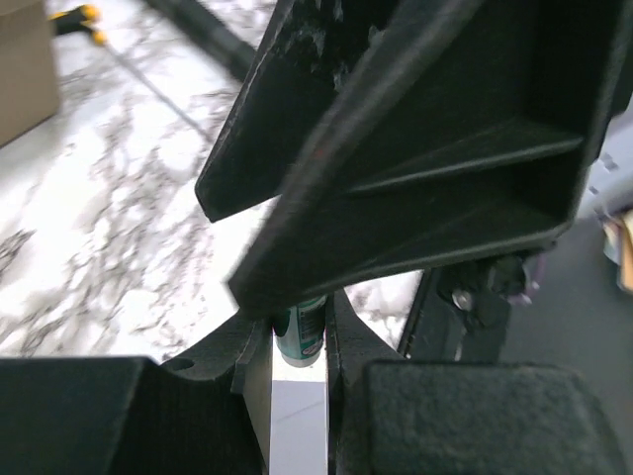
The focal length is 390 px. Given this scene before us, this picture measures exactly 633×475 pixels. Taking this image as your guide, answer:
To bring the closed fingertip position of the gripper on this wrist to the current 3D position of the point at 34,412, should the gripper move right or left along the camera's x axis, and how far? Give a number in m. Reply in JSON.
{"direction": "left", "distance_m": 0.016}

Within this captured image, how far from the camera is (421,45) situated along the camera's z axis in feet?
0.209

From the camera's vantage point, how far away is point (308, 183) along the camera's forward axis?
0.077m

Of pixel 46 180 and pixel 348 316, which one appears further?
pixel 46 180

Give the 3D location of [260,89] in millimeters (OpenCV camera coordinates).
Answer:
(-17, -44, 112)

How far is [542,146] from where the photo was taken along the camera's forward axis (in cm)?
8.1

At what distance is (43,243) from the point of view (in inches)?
13.95

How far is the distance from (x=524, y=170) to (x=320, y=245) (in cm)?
5.4

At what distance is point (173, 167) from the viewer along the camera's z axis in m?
0.439

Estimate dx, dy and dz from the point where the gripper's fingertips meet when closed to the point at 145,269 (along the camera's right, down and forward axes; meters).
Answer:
(-0.164, 0.008, 0.231)

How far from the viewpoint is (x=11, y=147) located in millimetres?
380

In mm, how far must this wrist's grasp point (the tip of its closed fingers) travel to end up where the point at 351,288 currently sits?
316

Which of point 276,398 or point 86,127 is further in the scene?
point 86,127

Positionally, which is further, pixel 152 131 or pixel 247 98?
pixel 152 131

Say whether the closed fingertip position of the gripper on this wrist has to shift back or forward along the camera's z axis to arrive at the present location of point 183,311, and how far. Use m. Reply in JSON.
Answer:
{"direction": "forward", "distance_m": 0.227}

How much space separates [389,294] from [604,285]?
0.427m

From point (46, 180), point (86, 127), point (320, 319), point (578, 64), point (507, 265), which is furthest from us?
point (507, 265)

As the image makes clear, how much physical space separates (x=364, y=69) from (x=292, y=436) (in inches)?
13.66

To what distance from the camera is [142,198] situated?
0.410m

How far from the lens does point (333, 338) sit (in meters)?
0.090

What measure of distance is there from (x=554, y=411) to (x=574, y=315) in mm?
671

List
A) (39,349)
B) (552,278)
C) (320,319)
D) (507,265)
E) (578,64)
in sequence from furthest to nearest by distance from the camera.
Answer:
(552,278) > (507,265) > (39,349) > (320,319) > (578,64)

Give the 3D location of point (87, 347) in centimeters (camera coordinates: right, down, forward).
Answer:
(-20.1, 9.1, 33.3)

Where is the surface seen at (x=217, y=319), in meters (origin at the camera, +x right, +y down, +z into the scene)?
(-0.102, 0.076, 0.385)

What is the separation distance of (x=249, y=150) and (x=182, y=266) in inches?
11.96

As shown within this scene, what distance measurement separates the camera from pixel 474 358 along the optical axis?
47.9 cm

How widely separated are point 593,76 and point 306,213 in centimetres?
6.0
